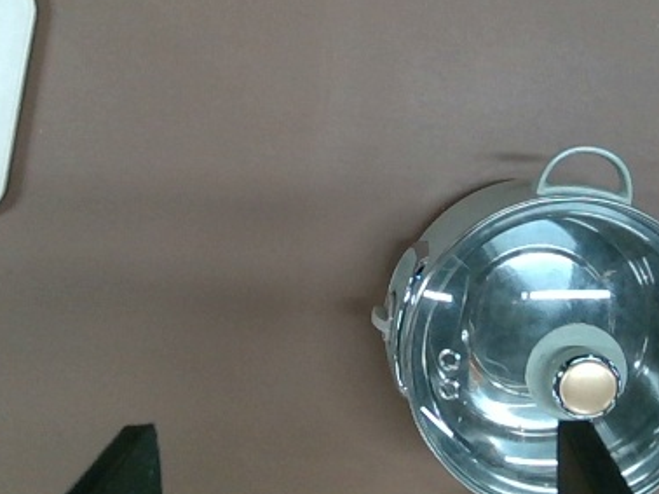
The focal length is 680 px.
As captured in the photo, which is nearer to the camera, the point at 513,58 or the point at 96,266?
the point at 513,58

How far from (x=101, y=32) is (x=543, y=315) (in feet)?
1.51

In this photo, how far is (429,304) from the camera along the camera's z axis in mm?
495

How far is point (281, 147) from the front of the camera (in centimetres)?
60.5

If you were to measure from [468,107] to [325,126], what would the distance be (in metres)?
0.13

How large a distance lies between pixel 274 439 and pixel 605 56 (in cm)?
46.1

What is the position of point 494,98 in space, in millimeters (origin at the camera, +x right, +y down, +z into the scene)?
(147, -132, 581)

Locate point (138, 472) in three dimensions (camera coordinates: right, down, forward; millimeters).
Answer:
(-38, 46, 147)

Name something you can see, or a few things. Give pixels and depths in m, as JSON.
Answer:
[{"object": "lid knob", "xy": [586, 383], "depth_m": 0.428}]

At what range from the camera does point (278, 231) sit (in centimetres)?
61.7

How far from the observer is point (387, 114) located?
1.941ft

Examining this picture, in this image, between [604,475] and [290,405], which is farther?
[290,405]

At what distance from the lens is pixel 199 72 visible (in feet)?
1.97

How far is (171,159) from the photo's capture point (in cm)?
61.5

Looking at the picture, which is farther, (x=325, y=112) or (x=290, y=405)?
(x=290, y=405)

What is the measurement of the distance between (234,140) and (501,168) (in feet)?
0.79

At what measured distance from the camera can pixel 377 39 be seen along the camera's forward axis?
0.58m

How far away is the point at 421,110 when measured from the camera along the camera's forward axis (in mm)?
589
